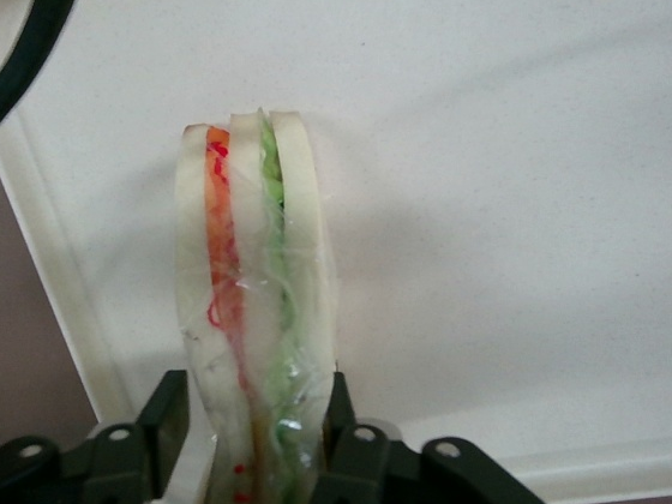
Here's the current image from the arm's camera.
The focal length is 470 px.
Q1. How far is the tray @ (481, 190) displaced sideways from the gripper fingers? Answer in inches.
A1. Right: 3.4 in

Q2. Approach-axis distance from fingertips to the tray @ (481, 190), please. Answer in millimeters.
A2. 30 mm

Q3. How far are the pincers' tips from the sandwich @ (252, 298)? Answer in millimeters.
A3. 46 mm

